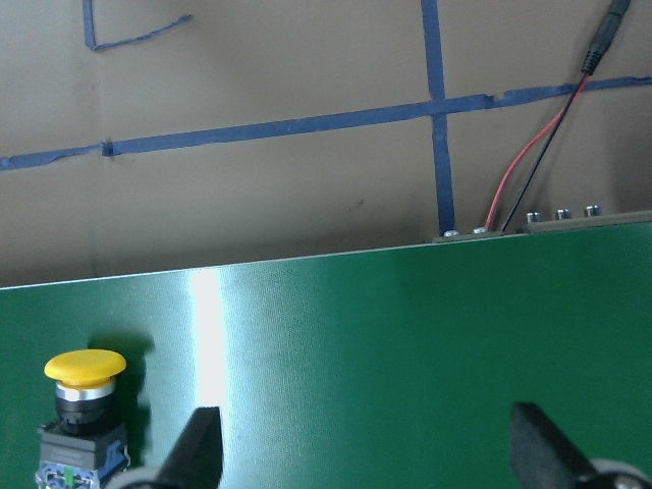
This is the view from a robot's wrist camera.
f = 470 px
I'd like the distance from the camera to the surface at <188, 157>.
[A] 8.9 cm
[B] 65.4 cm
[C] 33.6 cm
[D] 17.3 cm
[C]
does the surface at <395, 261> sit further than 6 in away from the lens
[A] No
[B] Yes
[B]
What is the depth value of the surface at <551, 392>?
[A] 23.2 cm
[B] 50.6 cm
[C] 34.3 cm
[A]
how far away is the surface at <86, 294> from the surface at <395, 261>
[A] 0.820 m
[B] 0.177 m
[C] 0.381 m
[B]
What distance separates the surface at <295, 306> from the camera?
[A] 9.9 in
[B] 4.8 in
[A]
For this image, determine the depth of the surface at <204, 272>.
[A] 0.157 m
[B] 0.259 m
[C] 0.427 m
[B]
